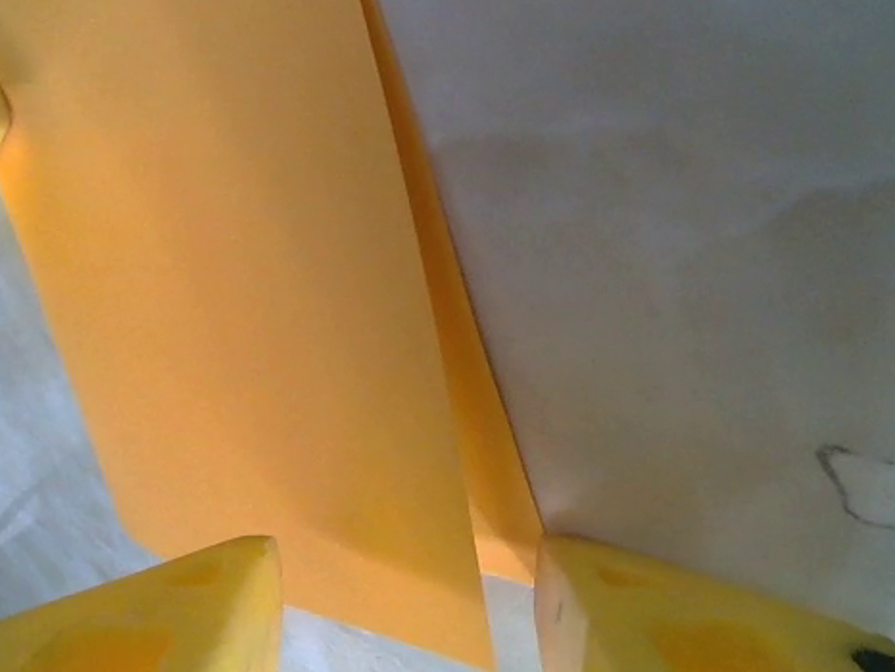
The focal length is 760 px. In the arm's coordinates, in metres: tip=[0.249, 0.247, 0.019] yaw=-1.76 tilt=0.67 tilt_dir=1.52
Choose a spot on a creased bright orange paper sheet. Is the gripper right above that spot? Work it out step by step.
Creased bright orange paper sheet: pixel (216, 150)
Going straight down, the gripper lands at: (454, 526)
Error right in the picture ≈ -0.038 m
Error up in the picture ≈ 0.045 m
Picture right, in the arm's axes = (cos(yaw), sin(yaw)) = (cos(-1.76), sin(-1.76)) = (-0.188, -0.982)
Picture up, in the arm's axes = (-sin(yaw), cos(yaw)) = (0.982, -0.188)
Move = error right × picture right + error up × picture up = -0.038 × (-0.188, -0.982) + 0.045 × (0.982, -0.188) = (0.051, 0.029) m
Target = tip + move = (0.249, 0.247) + (0.051, 0.029) = (0.300, 0.276) m
Distance to move = √(0.051² + 0.029²) = 0.059 m
Lined up (within 0.02 m)? 0.059 ≥ 0.02, so no
